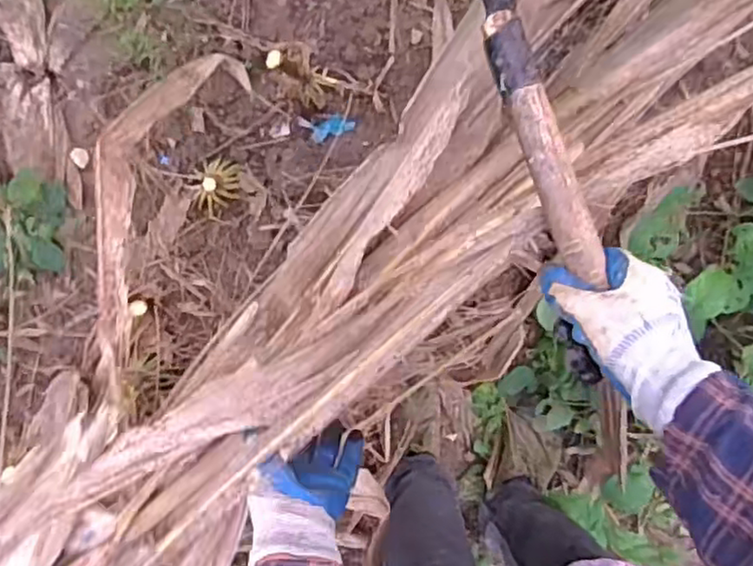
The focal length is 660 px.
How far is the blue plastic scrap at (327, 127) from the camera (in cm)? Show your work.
Endpoints: (300, 126), (355, 122)
True size: about 7.9 cm
Size in the image = sqrt((355 - 300)^2 + (126 - 122)^2) = 55 px
Distance = focal length * true size / size in the image = 660 * 7.9 / 55 = 94.8 cm
